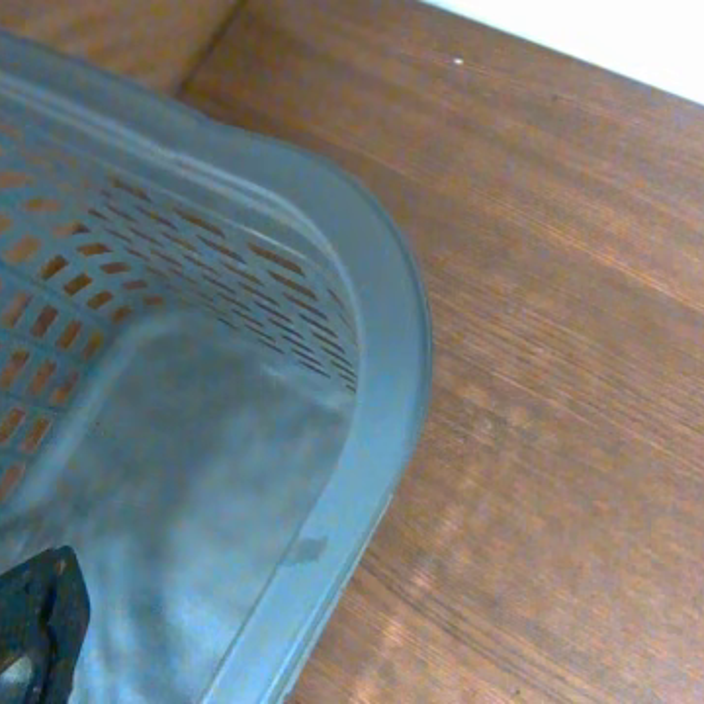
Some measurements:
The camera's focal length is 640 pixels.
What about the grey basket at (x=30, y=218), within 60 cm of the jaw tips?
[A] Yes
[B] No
A
